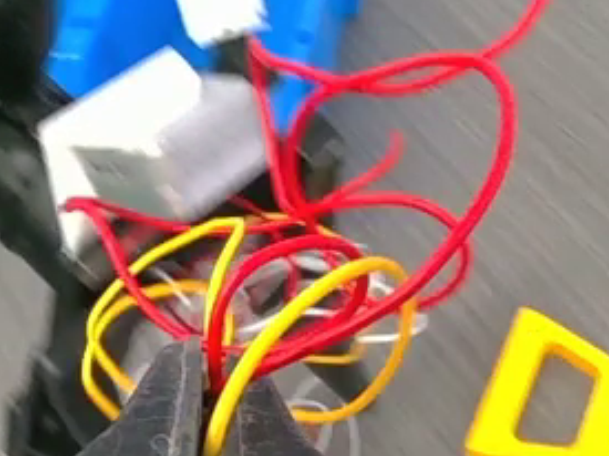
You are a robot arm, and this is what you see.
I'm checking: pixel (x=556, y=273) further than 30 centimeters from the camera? Yes
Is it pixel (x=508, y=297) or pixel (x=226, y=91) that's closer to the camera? Pixel (x=226, y=91)
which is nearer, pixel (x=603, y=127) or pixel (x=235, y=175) Pixel (x=235, y=175)
